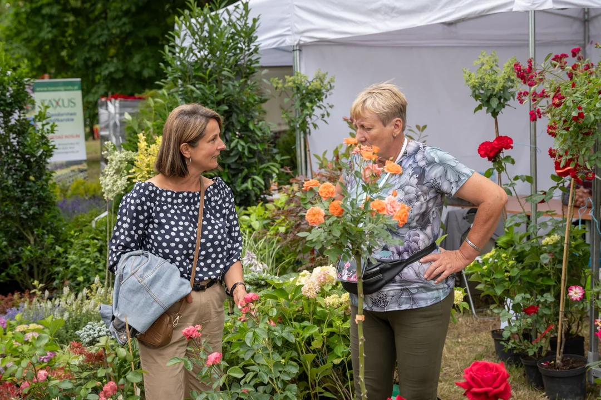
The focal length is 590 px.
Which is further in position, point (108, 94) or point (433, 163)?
point (108, 94)

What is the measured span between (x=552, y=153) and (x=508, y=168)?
12.5 ft

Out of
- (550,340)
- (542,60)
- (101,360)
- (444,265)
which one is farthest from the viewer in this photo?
(542,60)

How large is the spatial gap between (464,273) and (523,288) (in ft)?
1.13

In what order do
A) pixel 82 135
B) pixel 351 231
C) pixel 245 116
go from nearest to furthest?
pixel 351 231 < pixel 245 116 < pixel 82 135

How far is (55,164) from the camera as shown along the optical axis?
9.77 meters

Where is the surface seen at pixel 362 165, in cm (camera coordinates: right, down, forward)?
(17, -10, 164)

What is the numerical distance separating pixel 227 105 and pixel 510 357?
309cm

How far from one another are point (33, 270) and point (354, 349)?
426 cm

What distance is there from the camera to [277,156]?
545 cm

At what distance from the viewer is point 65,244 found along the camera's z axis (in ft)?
18.1

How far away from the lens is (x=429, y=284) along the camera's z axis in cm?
195

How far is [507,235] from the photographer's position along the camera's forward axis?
3.44 metres

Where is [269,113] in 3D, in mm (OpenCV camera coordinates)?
(-474, -1327, 8984)

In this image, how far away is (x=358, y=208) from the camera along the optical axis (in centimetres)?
153

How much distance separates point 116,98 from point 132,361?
27.6 ft

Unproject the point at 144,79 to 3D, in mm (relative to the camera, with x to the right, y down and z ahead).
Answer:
(-3120, -2417, 11750)

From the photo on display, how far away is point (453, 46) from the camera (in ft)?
20.8

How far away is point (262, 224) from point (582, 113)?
2575 millimetres

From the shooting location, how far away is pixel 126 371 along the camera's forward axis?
2811 millimetres

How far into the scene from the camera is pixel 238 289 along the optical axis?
88.4 inches

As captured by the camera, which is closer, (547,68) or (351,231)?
(351,231)
